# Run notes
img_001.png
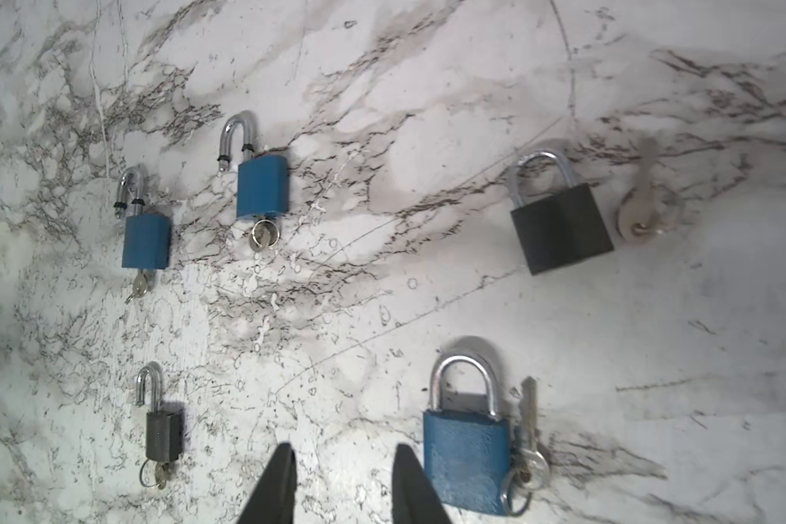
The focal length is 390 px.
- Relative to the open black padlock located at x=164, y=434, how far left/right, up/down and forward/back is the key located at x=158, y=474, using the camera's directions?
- Left: 0.7 centimeters, down: 2.9 centimeters, forward: 0.5 centimeters
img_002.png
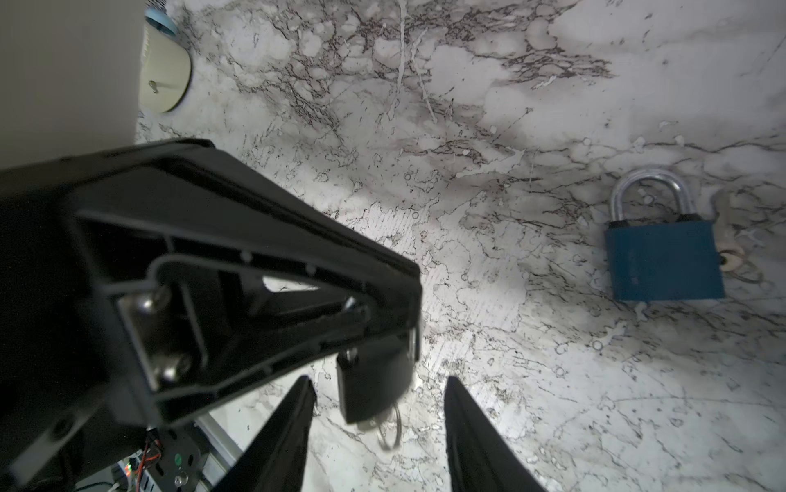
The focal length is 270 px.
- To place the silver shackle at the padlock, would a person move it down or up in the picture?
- Down
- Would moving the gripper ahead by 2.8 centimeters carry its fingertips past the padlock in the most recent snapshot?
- No
